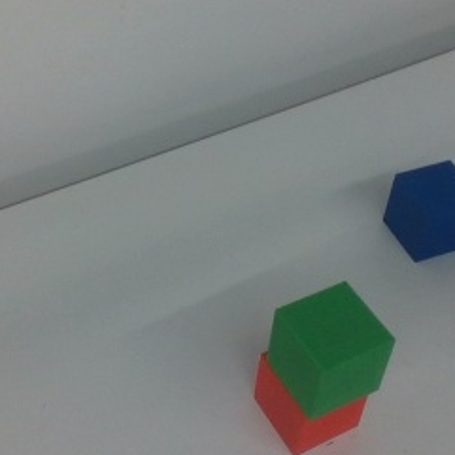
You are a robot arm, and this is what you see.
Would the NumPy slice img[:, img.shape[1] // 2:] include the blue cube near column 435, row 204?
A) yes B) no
A
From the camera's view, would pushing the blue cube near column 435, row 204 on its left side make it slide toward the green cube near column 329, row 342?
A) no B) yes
A
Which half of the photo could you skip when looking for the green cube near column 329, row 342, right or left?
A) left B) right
A
